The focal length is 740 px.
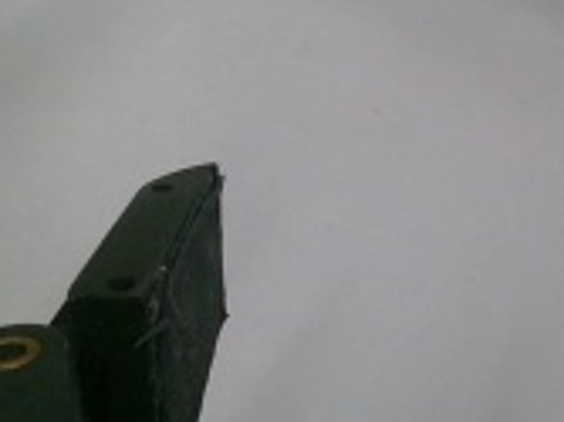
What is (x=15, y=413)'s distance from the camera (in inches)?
2.48

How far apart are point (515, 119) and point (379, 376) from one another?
0.372ft

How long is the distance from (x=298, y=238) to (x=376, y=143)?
46 mm

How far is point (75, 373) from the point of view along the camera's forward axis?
0.228 ft

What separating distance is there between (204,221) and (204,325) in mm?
13

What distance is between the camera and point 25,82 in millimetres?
209

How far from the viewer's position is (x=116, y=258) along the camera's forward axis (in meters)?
0.08

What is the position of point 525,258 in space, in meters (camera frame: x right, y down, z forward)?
(0.077, 0.015, 0.226)

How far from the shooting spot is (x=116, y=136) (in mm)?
209

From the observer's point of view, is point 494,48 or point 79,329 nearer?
point 79,329

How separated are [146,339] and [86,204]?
0.13 metres

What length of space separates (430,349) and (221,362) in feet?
0.19

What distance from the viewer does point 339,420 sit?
7.28 inches

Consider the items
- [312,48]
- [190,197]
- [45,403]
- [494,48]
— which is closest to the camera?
[45,403]

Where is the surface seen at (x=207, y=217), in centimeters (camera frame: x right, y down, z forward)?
(-1.0, 0.1, 9.8)

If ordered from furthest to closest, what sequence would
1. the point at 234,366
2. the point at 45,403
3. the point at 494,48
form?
the point at 494,48, the point at 234,366, the point at 45,403

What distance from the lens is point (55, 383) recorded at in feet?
0.22

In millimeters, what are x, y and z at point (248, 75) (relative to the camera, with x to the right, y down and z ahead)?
(-10, -43, 233)

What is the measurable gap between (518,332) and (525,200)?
48mm

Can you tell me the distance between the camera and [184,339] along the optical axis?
8.6 cm

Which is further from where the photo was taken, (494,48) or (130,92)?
(494,48)

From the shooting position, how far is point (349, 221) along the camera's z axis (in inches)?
8.48

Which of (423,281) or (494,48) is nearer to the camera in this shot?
(423,281)
